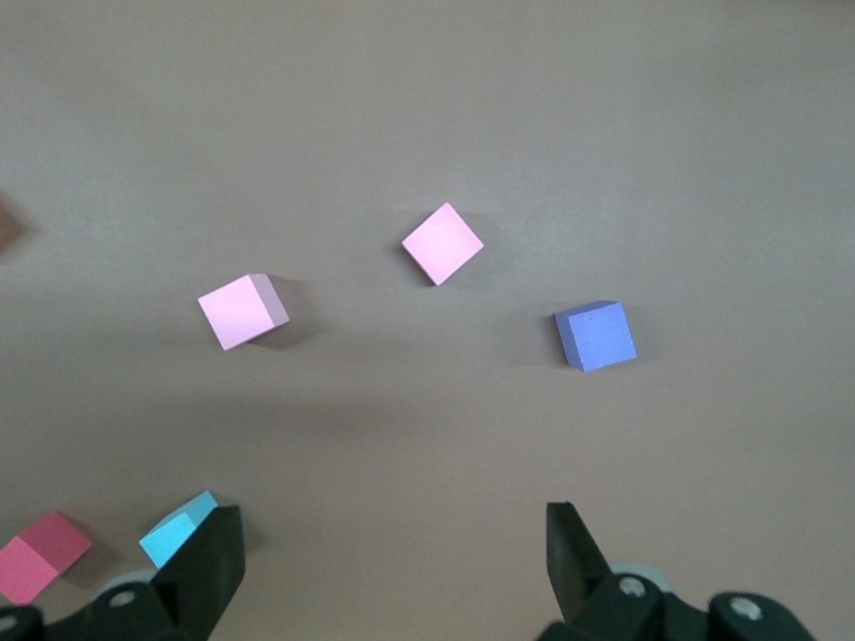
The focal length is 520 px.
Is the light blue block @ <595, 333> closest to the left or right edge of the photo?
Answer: right
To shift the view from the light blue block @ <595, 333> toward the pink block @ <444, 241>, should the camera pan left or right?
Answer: left
